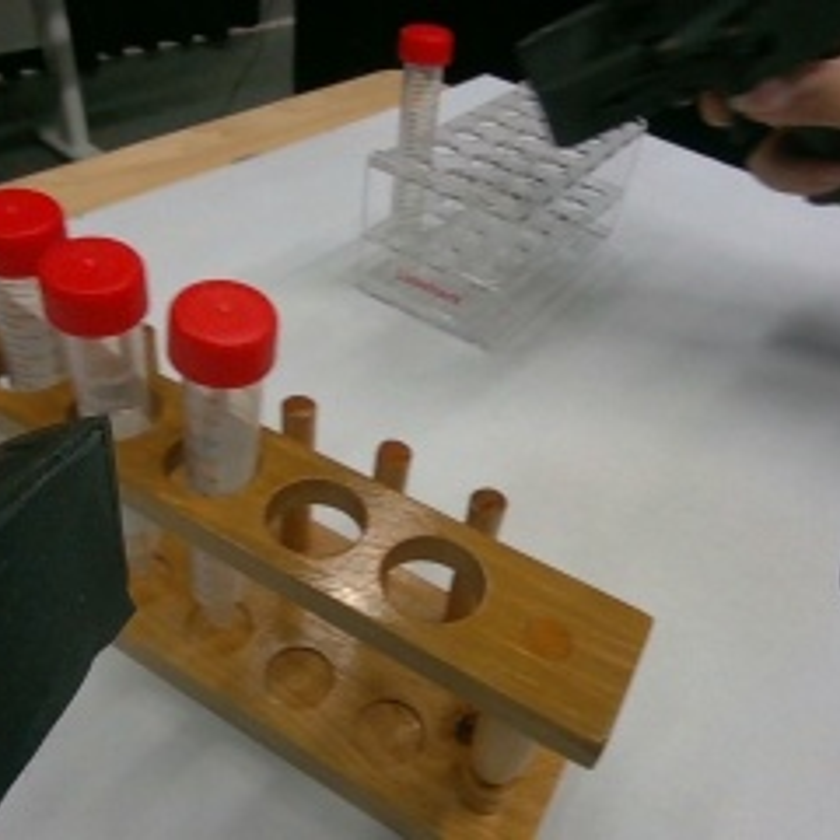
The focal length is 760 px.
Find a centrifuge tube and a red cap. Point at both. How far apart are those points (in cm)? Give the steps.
Centrifuge tube: at (12, 225), depth ≈ 16.1 cm
Red cap: at (218, 320), depth ≈ 14.6 cm
Offset across the image ≈ 5.3 cm
Depth offset = 16.1 - 14.6 = 1.5 cm
Distance = sqrt(offset across the image^2 + depth offset^2) = sqrt(5.3^2 + 1.5^2) = 5.5 cm
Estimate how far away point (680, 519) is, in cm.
30.1
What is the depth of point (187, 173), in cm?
51.2
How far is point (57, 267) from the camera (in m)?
0.150
